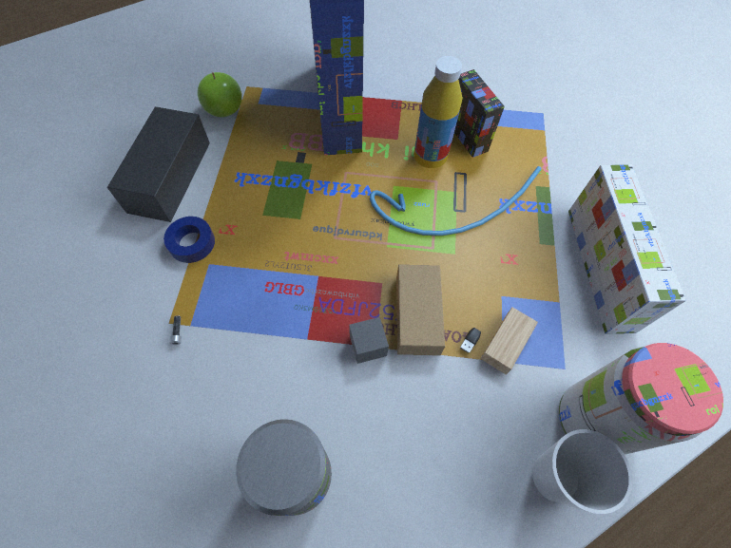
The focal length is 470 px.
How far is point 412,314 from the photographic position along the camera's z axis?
530 mm

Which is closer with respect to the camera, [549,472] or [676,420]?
[676,420]

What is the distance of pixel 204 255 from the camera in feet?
1.953

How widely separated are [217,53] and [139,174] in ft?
1.015

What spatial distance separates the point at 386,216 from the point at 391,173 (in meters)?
0.079

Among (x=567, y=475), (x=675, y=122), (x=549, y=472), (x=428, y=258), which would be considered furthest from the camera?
(x=675, y=122)

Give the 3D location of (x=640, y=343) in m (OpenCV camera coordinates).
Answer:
(0.323, 0.082, 0.555)

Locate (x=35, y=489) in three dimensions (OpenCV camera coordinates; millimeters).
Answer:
(-334, 218, 473)

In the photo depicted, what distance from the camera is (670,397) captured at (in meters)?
0.377

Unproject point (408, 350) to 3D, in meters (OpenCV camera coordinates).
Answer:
(0.048, 0.087, 0.530)

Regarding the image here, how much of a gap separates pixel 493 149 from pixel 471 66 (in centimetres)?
18.0

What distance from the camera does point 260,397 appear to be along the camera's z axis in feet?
1.702

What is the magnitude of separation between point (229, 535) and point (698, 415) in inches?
16.85

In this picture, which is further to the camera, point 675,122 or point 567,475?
point 675,122

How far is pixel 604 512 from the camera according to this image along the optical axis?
1.303 ft

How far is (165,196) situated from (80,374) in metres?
0.234

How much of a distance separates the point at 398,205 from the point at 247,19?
0.473 meters

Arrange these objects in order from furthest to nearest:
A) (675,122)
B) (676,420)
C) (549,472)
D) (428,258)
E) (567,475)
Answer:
(675,122) → (428,258) → (567,475) → (549,472) → (676,420)

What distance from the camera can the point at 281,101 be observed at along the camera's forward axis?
0.727 m

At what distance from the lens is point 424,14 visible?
83.0 centimetres

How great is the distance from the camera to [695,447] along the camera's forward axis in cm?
50.3

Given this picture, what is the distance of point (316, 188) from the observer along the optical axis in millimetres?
651
